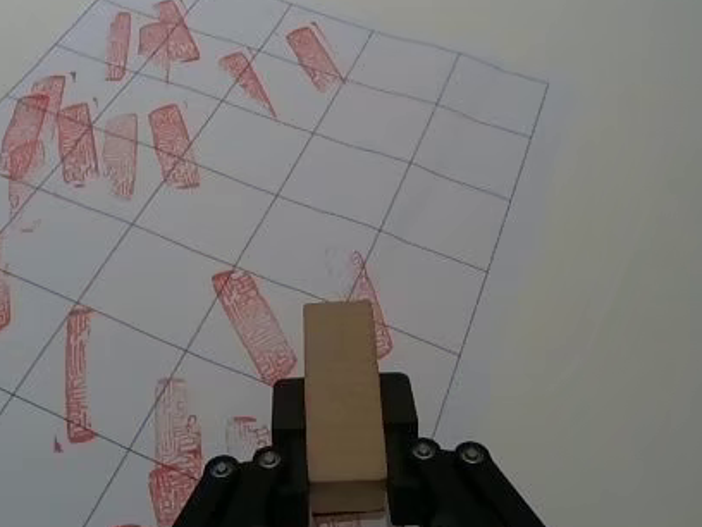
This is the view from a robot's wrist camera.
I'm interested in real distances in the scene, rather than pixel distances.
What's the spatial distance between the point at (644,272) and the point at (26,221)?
The real-world distance between the point at (644,272) and the point at (26,221) is approximately 224 millimeters.
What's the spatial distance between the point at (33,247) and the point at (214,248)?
The real-world distance between the point at (33,247) and the point at (214,248) is approximately 64 millimeters.
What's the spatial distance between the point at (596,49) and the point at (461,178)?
The real-world distance between the point at (596,49) and the point at (461,178) is approximately 96 millimeters.
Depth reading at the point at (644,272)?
The estimated depth of the point at (644,272) from the camera is 247 millimeters.
